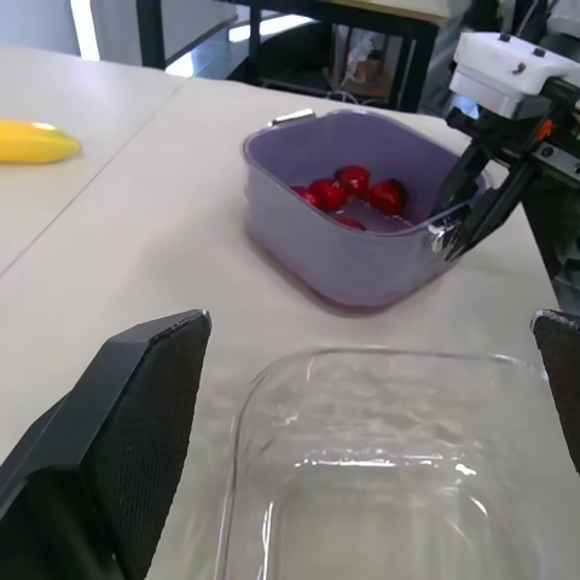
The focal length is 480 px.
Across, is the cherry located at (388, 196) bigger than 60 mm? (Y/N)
N
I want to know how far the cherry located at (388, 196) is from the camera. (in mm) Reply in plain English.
The camera is 385 mm from the cherry located at (388, 196).
